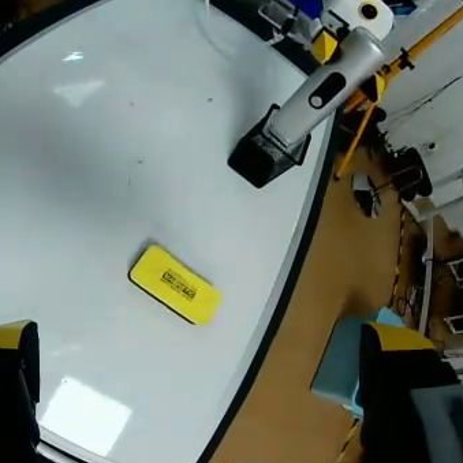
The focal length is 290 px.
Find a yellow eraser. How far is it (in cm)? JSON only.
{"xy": [157, 272], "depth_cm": 32.4}
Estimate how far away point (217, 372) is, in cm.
32.9
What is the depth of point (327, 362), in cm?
124.2
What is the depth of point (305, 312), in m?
1.361
